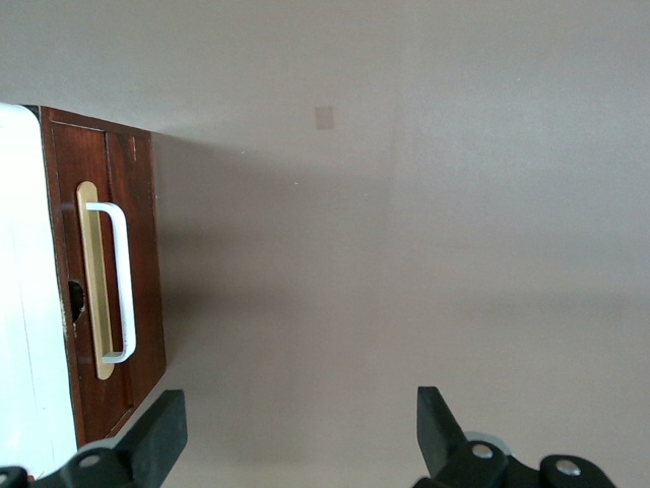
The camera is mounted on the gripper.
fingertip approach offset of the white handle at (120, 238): 24 centimetres.
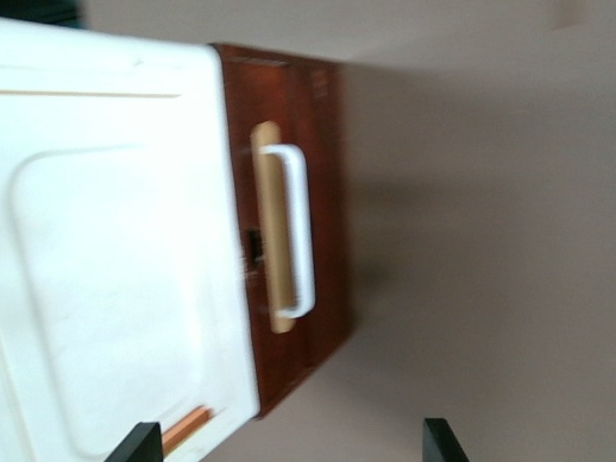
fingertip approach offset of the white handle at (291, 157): 27 centimetres.
